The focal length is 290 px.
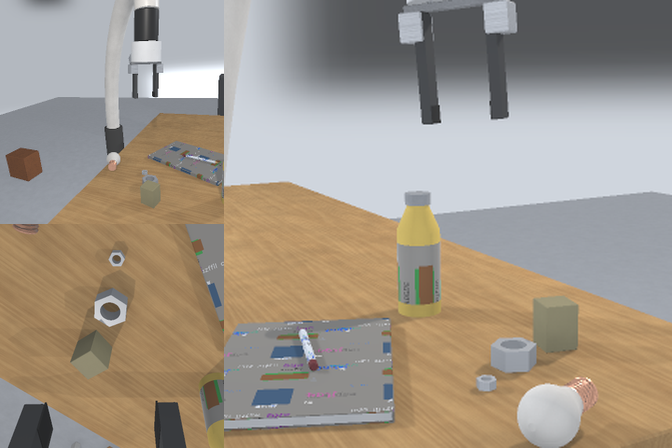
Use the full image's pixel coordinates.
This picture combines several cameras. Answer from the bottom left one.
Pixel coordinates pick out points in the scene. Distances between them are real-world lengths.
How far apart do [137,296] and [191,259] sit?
0.255 ft

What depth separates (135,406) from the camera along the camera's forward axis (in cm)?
47.3

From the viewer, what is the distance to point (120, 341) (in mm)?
404

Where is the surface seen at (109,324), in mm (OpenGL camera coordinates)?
(-3, 15, -366)

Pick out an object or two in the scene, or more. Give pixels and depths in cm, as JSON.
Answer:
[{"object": "nut", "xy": [106, 314], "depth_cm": 37.1}, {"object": "bottle", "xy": [223, 412], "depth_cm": 35.6}, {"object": "block", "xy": [91, 354], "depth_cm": 36.2}]

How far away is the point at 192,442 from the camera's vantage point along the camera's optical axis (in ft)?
1.672

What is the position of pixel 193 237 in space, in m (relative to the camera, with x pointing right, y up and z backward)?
(0.086, 0.104, -0.305)

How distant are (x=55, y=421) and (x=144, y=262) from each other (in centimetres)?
148.6

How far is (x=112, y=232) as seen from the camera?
0.322 metres

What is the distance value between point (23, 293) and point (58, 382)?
0.154 metres

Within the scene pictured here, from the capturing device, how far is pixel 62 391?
47.3 cm

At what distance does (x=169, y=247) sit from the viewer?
12.75 inches

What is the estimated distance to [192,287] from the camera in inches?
13.67

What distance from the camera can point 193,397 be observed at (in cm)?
44.9
